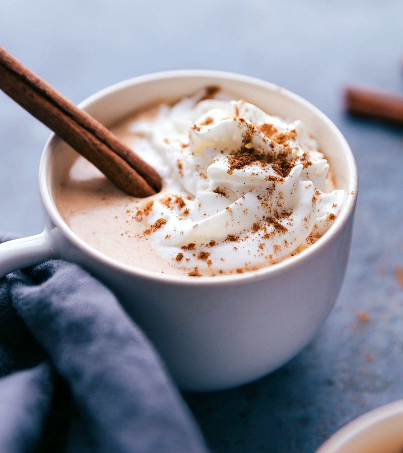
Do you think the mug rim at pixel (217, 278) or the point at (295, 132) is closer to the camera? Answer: The mug rim at pixel (217, 278).
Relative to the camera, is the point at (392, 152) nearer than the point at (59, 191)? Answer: No.
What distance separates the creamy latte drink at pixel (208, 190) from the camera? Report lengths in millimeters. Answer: 265 mm.
